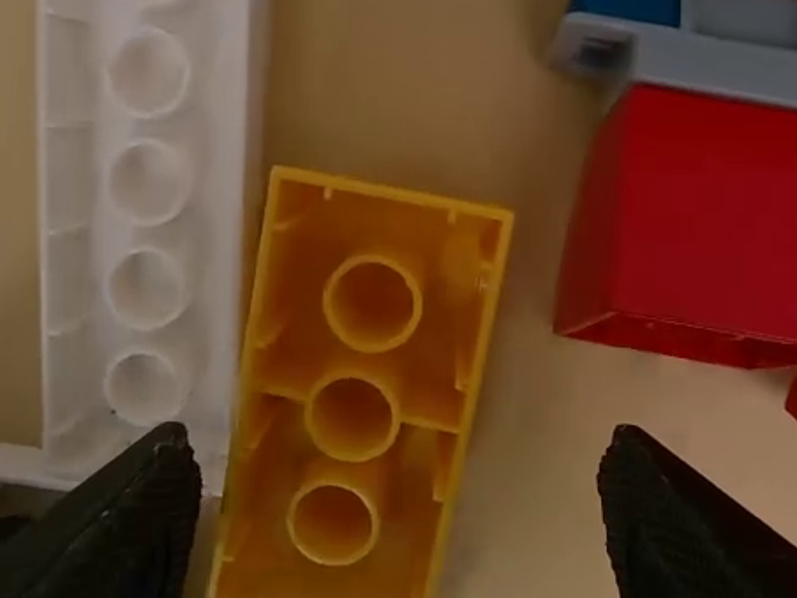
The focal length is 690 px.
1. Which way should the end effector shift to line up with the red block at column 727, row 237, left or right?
For the red block at column 727, row 237, it's right.
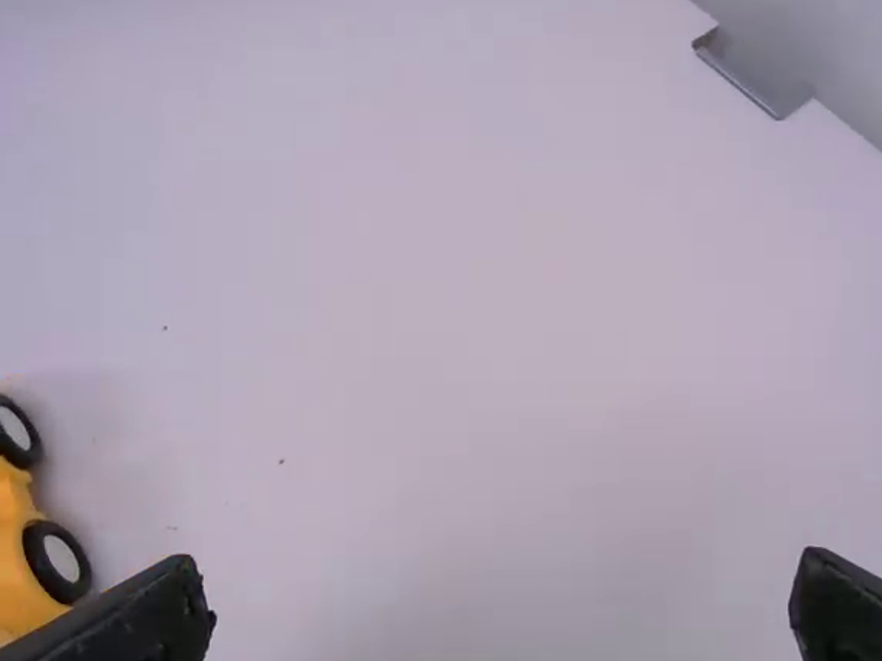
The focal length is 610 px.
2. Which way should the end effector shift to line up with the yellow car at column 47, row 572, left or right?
For the yellow car at column 47, row 572, it's left.
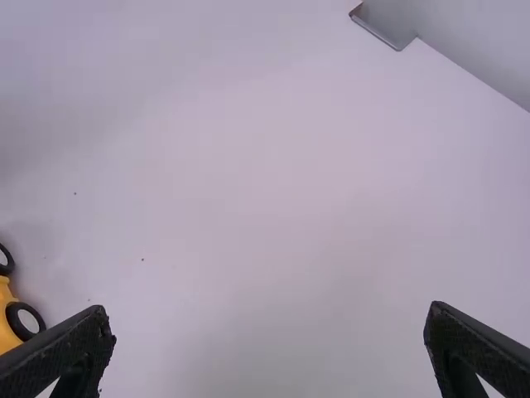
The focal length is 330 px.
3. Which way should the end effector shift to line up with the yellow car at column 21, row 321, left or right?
For the yellow car at column 21, row 321, it's left.
